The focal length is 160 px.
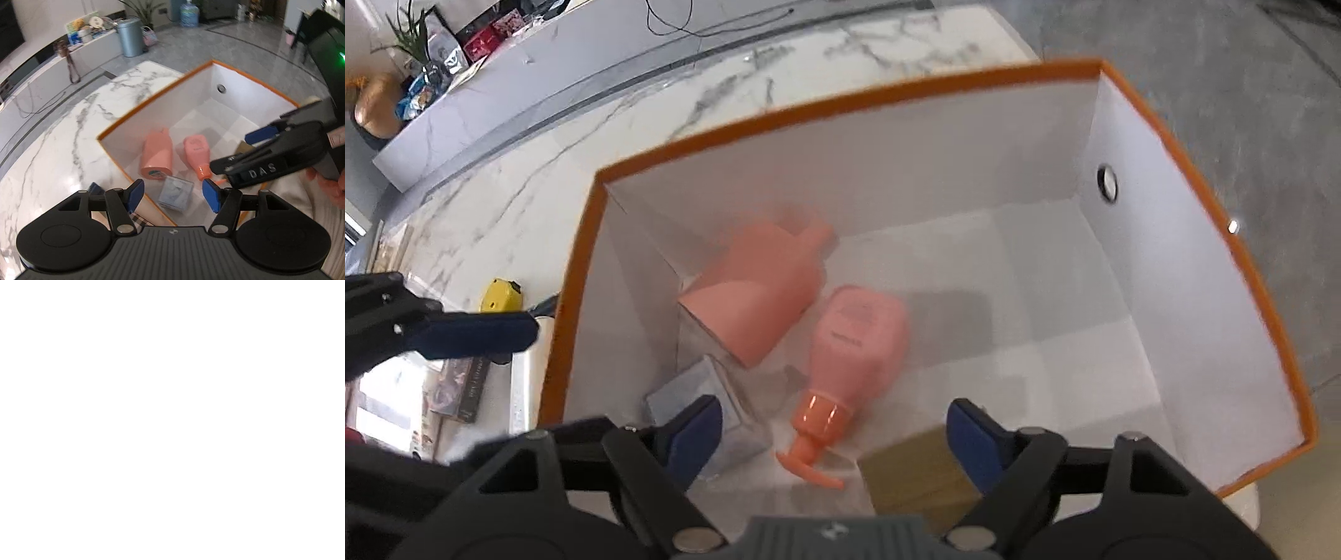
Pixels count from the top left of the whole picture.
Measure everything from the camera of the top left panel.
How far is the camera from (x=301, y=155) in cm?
7.5

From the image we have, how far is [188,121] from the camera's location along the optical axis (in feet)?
1.155

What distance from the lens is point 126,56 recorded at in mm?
1445

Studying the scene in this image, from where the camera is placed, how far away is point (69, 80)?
4.051 ft

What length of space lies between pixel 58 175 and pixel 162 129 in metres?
0.268

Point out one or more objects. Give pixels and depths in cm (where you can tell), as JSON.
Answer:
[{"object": "marble table", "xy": [65, 139], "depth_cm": 35.9}, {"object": "clear box", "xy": [175, 192]}]

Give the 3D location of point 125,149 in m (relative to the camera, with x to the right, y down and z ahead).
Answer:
(-0.080, 0.010, 0.263)

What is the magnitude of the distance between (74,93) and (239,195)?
59.25 inches

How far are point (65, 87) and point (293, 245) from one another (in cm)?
173.1

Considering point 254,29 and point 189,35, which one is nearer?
point 189,35

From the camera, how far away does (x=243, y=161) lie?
119mm

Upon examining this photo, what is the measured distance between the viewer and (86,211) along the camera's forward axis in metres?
0.065

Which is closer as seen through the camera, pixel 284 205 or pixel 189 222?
pixel 284 205

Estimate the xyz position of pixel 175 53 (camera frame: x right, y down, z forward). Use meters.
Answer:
(0.026, -0.873, 1.394)

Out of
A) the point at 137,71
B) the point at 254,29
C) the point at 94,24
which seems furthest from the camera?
the point at 254,29

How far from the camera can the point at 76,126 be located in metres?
0.381

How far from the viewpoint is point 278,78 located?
1116 mm

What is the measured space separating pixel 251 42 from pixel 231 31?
429mm
